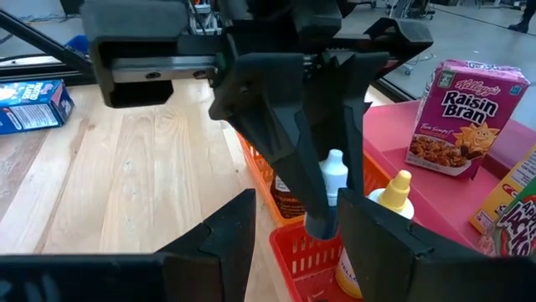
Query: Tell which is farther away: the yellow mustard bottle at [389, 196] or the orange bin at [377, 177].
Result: The orange bin
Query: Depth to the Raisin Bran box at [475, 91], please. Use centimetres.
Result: 26.1 cm
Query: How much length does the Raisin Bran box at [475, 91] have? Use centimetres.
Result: 12.2 cm
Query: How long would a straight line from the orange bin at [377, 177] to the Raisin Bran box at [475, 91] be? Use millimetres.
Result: 132 mm
